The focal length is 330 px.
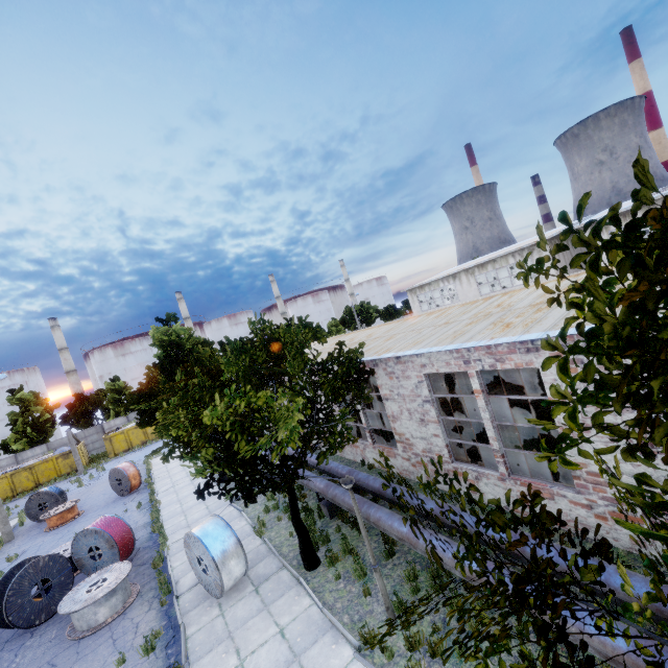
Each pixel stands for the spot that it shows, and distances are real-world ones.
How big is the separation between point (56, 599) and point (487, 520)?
649 inches

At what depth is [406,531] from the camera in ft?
27.3

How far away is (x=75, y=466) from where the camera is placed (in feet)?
119

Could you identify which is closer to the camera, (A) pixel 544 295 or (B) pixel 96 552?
(A) pixel 544 295

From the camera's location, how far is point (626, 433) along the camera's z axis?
1938 millimetres

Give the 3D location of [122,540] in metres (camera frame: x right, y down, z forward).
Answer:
(-8.41, 8.20, 13.29)

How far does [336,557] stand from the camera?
386 inches

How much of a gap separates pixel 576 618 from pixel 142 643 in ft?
37.9

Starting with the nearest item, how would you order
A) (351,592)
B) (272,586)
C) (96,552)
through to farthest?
(351,592) → (272,586) → (96,552)

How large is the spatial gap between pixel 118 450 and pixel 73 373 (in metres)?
40.3

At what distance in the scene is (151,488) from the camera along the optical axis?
21.8 metres

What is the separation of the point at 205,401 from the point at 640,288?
8446 mm

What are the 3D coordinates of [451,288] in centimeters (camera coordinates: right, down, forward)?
(1584, -613, 4506)

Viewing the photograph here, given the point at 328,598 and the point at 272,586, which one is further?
the point at 272,586

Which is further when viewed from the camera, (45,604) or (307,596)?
(45,604)

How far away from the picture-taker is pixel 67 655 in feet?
31.5

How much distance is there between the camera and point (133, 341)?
72812 millimetres

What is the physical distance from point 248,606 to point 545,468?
9374 millimetres

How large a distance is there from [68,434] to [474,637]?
43.3m

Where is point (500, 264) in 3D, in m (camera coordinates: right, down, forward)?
(15.25, -6.36, 30.59)

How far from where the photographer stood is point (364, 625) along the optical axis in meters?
7.02

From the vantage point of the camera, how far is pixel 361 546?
401 inches

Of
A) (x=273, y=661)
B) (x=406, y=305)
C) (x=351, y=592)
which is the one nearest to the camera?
(x=273, y=661)
